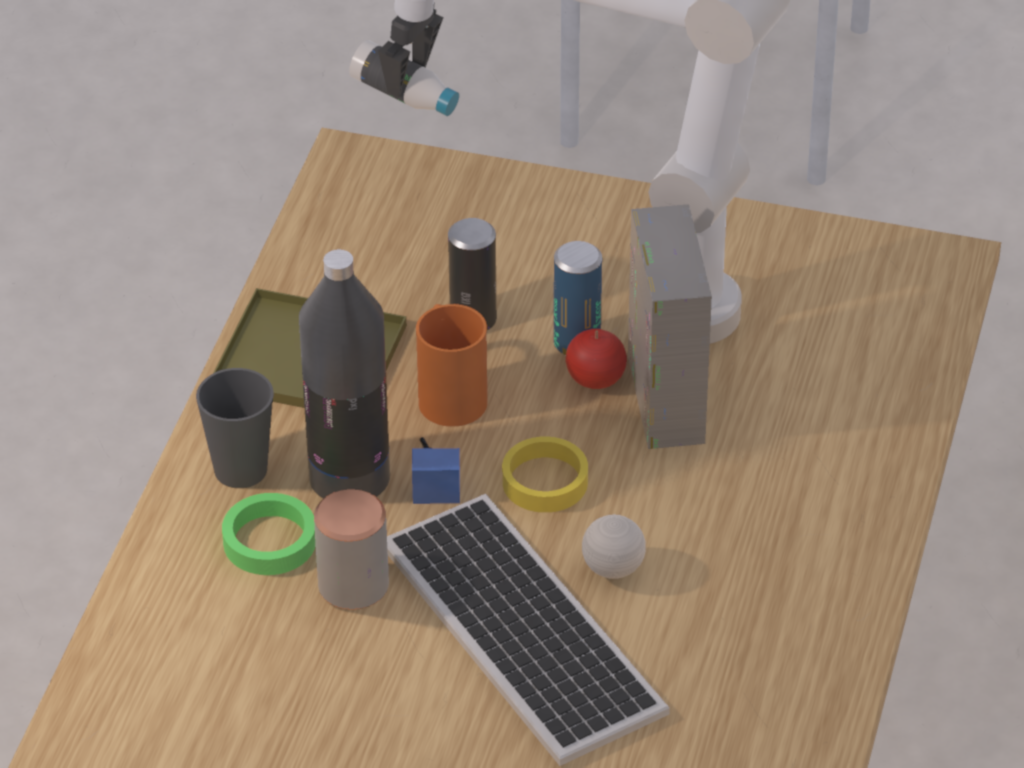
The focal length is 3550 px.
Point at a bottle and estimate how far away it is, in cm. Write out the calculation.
Pixel: (344, 383)
Edges: (302, 375), (385, 372)
Size in the image = √((385 − 302)² + (375 − 372)²) = 83 px
True size ≈ 8.6 cm
Depth = focal length × true size / size in the image = 3550 × 8.6 / 83 = 367.8 cm
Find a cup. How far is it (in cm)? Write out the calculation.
Pixel: (237, 424)
Edges: (228, 369), (256, 483)
Size in the image = √((256 − 228)² + (483 − 369)²) = 117 px
True size ≈ 12.7 cm
Depth = focal length × true size / size in the image = 3550 × 12.7 / 117 = 385.3 cm
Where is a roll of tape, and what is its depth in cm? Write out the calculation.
Pixel: (272, 558)
Edges: (222, 534), (314, 534)
Size in the image = 314 − 222 = 92 px
True size ≈ 9.7 cm
Depth = focal length × true size / size in the image = 3550 × 9.7 / 92 = 374.3 cm
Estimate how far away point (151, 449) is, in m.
4.898
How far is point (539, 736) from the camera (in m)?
3.545
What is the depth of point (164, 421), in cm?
493.8
